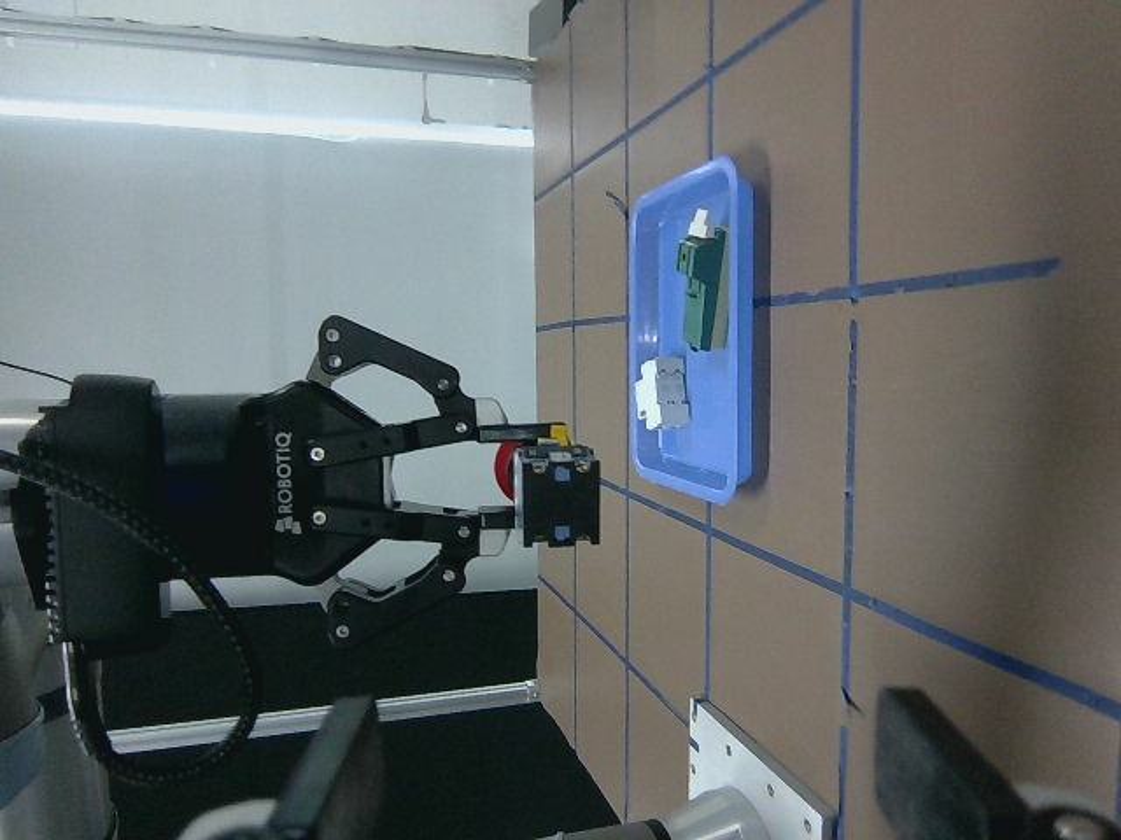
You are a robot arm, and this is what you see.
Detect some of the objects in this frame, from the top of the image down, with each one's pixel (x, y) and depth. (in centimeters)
green terminal block: [701, 256]; 79.5 cm
blue plastic tray: [706, 459]; 88.1 cm

